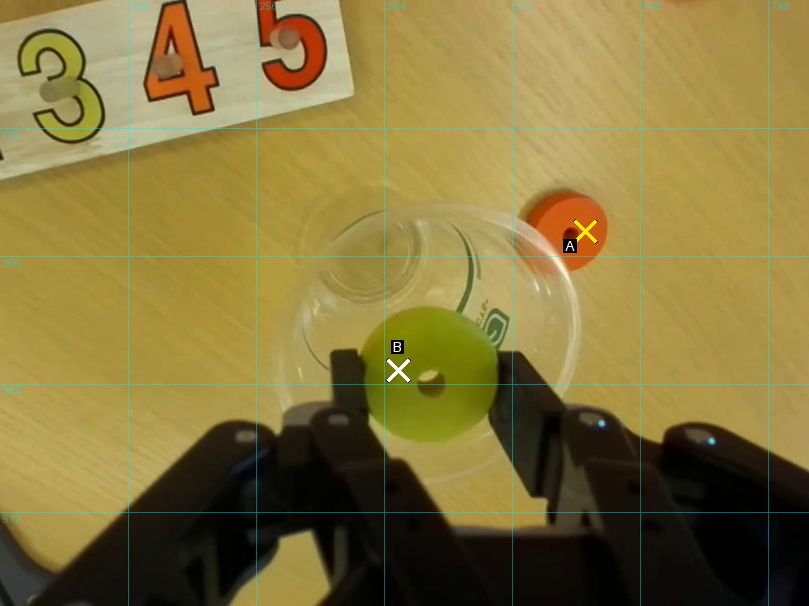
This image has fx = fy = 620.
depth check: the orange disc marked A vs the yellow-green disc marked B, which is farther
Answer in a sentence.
Of the orange disc marked A and the yellow-green disc marked B, the one farther from the camera is the orange disc.

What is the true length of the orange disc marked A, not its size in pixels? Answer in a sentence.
The span of the orange disc marked A along its longest direction is 3.8 cm.

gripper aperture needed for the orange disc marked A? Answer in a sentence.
Measured across, the orange disc marked A comes to 2.7 cm.

